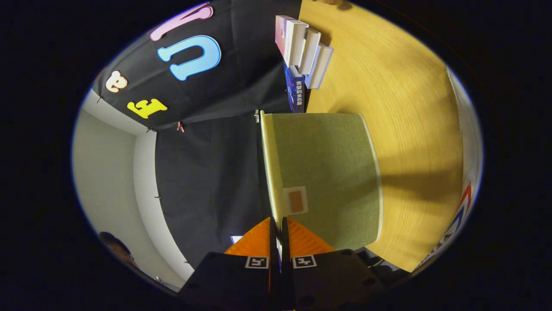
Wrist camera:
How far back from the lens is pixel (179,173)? approx. 1028 millimetres
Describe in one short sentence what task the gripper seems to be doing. The gripper seems to be reaching for or handling a greenish fabric-covered box or panel on a table.
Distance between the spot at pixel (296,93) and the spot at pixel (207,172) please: approx. 964 millimetres
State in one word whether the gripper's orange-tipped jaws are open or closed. Closed
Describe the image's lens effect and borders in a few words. Circular fisheye view with black borders
